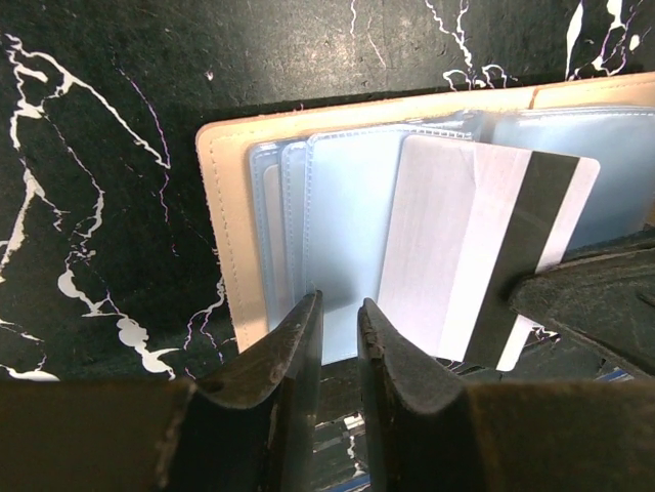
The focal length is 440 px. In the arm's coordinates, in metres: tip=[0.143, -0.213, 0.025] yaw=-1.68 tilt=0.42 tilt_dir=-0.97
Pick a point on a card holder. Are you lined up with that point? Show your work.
Card holder: at (624, 135)
Going straight down, the gripper lands at: (335, 299)
Offset right in the picture ≈ 0.095 m
Offset up in the picture ≈ 0.051 m
Picture right, in the arm's axes = (cos(yaw), sin(yaw)) = (cos(-1.68), sin(-1.68)) = (-0.109, -0.994)
Picture up, in the arm's axes = (-sin(yaw), cos(yaw)) = (0.994, -0.109)
Move = offset right × picture right + offset up × picture up = 0.095 × (-0.109, -0.994) + 0.051 × (0.994, -0.109) = (0.040, -0.100) m
Goal = tip + move = (0.143, -0.213) + (0.040, -0.100) = (0.183, -0.313) m
Length of the move = √(0.040² + (-0.100)²) = 0.108 m
Lined up (within 0.02 m)? 0.108 ≥ 0.02, so no
